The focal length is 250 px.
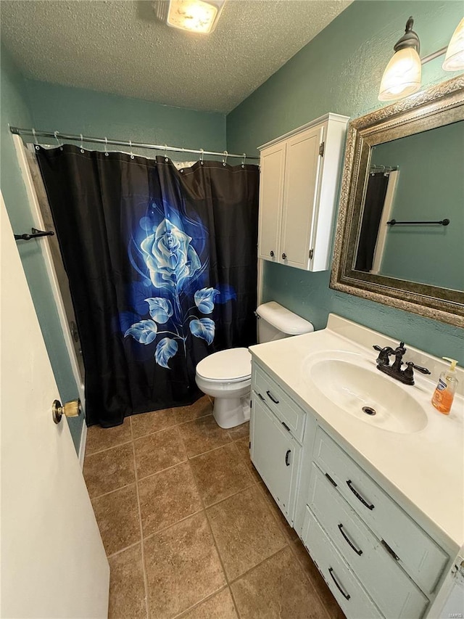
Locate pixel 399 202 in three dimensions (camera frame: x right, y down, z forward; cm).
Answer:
(70, -45, 104)

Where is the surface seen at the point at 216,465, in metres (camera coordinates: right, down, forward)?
(-0.10, 0.96, 1.55)

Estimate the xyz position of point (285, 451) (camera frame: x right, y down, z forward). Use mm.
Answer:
(236, 629, 1106)

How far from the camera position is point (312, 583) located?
41.7 inches

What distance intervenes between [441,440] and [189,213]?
1716 millimetres

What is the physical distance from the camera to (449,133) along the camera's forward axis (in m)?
0.87

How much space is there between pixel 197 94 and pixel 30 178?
1.29 meters

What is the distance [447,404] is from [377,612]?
0.65m

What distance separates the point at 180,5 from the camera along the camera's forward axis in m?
1.04

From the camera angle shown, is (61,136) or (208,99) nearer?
(61,136)

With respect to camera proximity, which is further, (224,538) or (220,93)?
(220,93)

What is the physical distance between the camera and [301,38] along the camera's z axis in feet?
4.29

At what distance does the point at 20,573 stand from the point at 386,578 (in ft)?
2.91

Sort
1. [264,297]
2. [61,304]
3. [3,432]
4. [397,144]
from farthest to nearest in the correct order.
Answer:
1. [264,297]
2. [61,304]
3. [397,144]
4. [3,432]

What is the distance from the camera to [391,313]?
1.12 m

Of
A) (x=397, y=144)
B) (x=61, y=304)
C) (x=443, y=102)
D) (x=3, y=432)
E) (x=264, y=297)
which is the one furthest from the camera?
(x=264, y=297)

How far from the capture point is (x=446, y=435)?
753 millimetres

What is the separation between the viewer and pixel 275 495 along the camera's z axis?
4.09ft

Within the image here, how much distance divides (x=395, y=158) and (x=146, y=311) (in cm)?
164

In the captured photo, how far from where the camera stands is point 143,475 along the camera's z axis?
1494 mm

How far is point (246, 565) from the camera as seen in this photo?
1109 millimetres

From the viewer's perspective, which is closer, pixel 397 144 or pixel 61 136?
pixel 397 144

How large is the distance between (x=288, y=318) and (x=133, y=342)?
1131 mm
